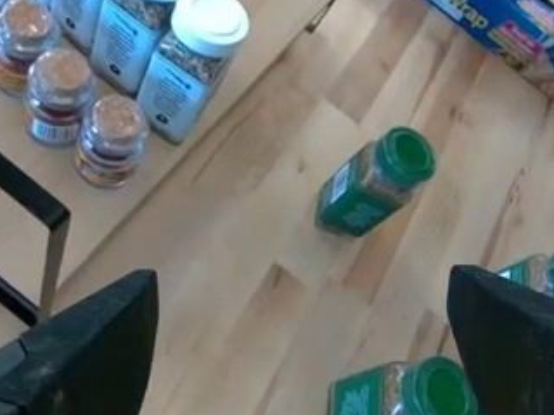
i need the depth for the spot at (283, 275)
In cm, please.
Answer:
44.8cm
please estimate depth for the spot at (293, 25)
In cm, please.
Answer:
50.6cm
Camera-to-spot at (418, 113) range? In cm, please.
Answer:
59.8cm
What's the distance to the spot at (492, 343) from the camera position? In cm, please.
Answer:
9.1cm
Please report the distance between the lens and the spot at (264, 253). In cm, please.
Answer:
45.0cm
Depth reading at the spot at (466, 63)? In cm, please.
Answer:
67.2cm
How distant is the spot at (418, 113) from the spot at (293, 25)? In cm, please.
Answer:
17.5cm
